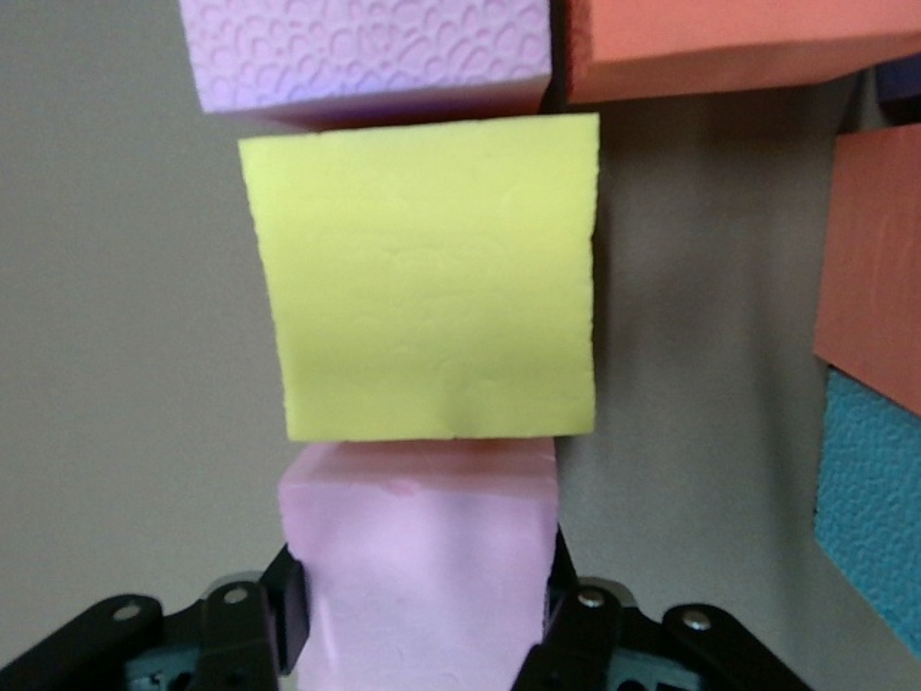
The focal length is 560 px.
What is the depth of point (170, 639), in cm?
10.7
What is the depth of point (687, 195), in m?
0.150
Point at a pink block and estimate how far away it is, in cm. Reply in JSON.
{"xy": [420, 539], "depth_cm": 12.0}
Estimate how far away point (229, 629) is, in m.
0.099
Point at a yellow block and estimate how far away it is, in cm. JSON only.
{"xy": [426, 248], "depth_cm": 10.1}
